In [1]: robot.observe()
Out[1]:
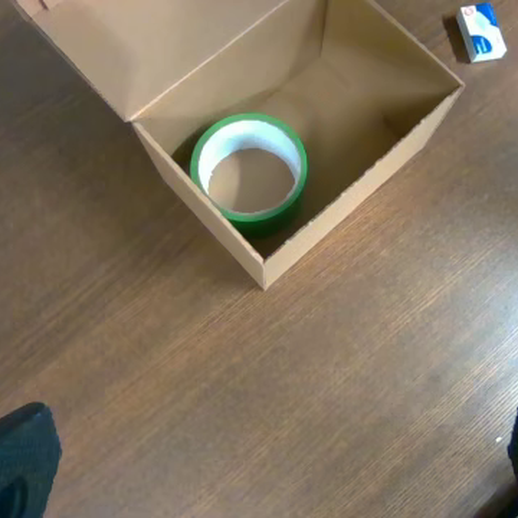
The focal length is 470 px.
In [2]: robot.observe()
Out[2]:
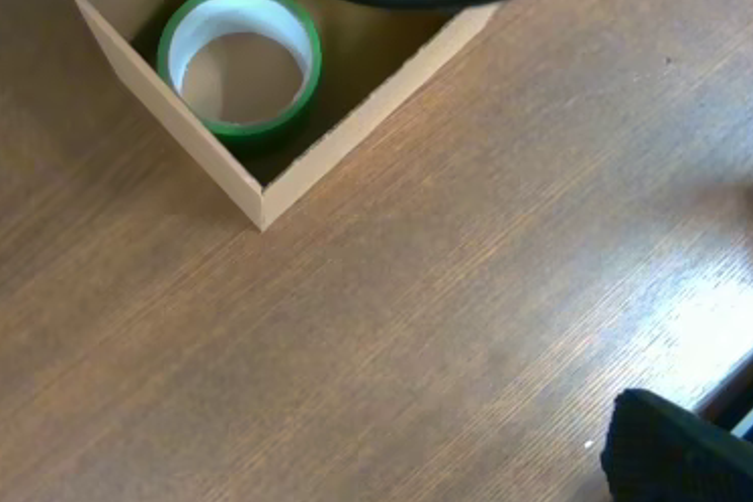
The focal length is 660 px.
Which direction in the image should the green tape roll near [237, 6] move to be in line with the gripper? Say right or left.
Right
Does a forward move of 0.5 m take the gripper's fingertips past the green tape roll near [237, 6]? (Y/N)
Y
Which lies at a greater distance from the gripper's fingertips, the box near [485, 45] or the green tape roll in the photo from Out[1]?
The box
